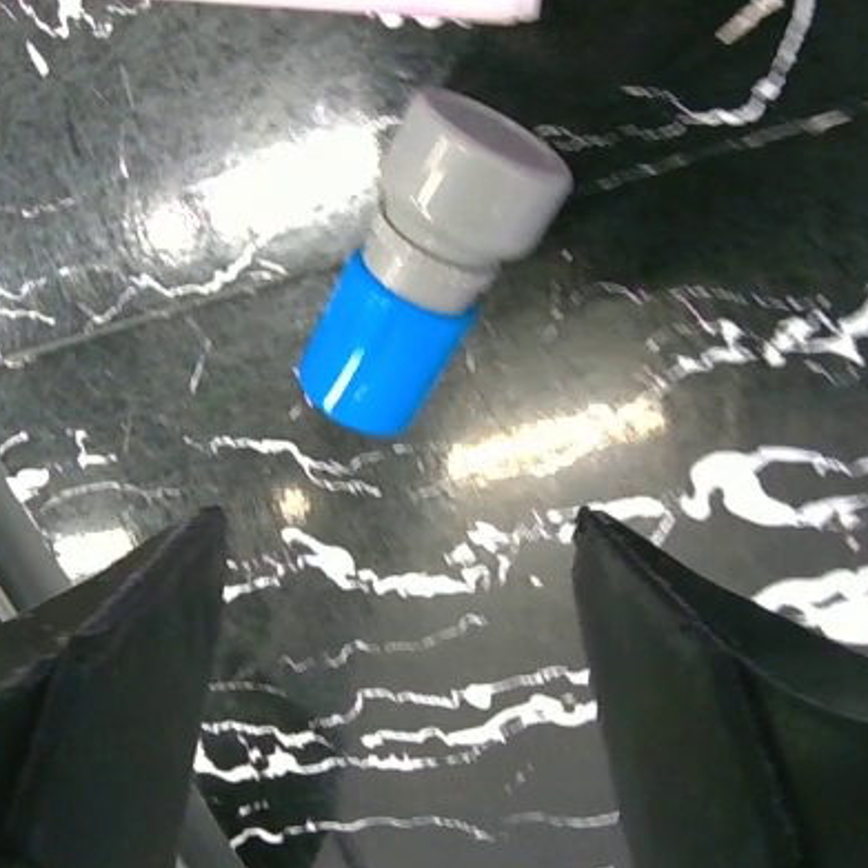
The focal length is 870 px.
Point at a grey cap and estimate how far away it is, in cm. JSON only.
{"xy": [476, 187], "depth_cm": 14.7}
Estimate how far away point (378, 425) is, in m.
0.18
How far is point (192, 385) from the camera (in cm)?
21.0
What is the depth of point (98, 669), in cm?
9.0
